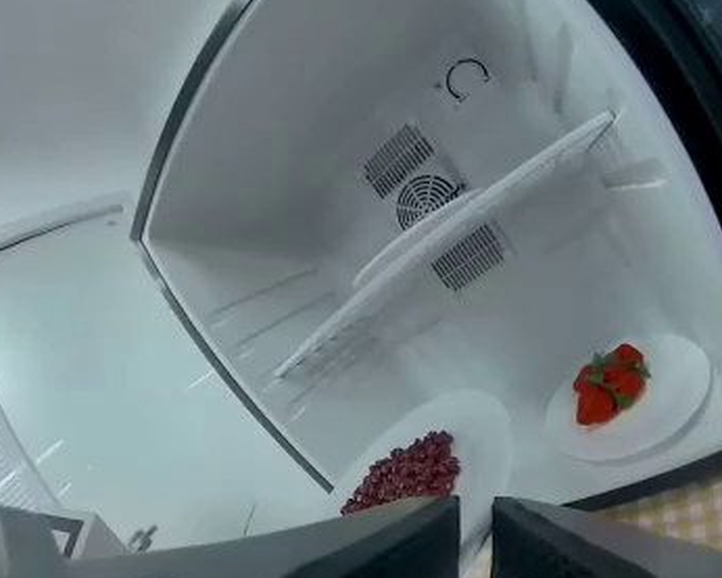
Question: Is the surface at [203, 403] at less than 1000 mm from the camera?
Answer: No.

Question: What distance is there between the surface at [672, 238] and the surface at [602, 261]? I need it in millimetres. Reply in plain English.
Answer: The surface at [672, 238] and the surface at [602, 261] are 161 mm apart.

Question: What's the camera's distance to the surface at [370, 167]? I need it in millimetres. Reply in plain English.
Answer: In camera coordinates, the surface at [370, 167] has a depth of 404 mm.

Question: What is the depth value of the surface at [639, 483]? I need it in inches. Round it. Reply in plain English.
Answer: The surface at [639, 483] lies at roughly 5 in from the camera.

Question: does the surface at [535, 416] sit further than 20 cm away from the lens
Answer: Yes.

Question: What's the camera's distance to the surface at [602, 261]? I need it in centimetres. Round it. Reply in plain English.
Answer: The surface at [602, 261] lies at roughly 28 cm from the camera.

